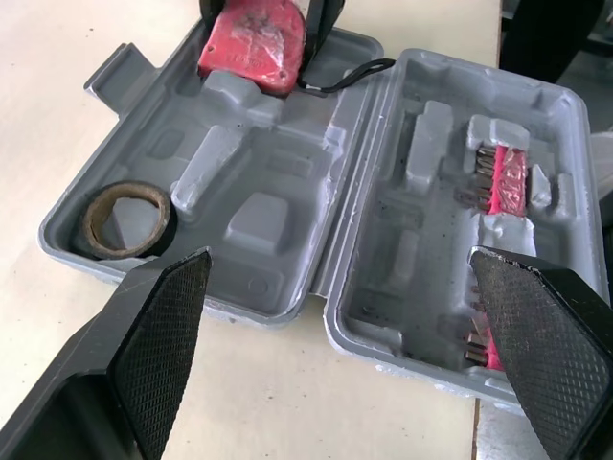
1. Based on this photo, what's the distance between the dark tape roll at (124, 219) and the point at (162, 215)? [centimeters] Just the number.
2.0
2. I want to know how far the dark tape roll at (124, 219) is from the camera. [centimeters] Just the number.
18.0
3. What's the camera depth reading for the point at (252, 108)? [centimeters] Just the number.
21.9
4. I want to know how far the point at (36, 204) is from the camera. [centimeters] Just the number.
18.8
